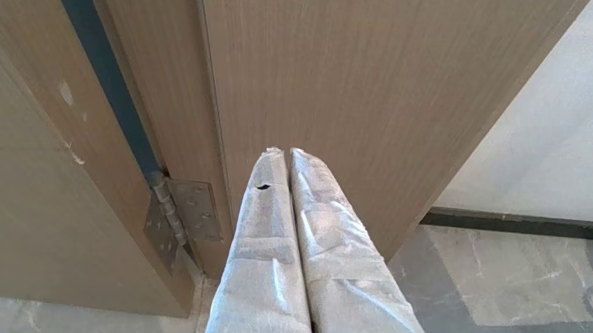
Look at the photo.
1. Which one's nearer, the metal hinge at (183, 216) or the spot at pixel (190, 54)? Reply in plain English.
Pretty sure it's the spot at pixel (190, 54).
2. Is the spot at pixel (158, 108) set back farther from the camera than the spot at pixel (357, 21)?
yes
3. How far apart are the metal hinge at (183, 216) and the spot at pixel (26, 320) in real space, point to point? A rough figure will do. Reply in plain English.
I'd say 361mm.
4. Range to the spot at pixel (466, 314)? A rough figure will do. Reply in plain English.
Approximately 728mm.
5. Distance of the spot at pixel (93, 322) from the lens? A rough figure will do. Reply in plain English.
648mm or so.
6. Which one is deeper in the image, the spot at pixel (26, 320) or the spot at pixel (201, 232)? Reply in plain English.
The spot at pixel (26, 320), it's more distant.
7. What's the distance between the spot at pixel (158, 108) and the spot at pixel (190, 54)? A rough figure will do. Reply in plain English.
72mm or so.
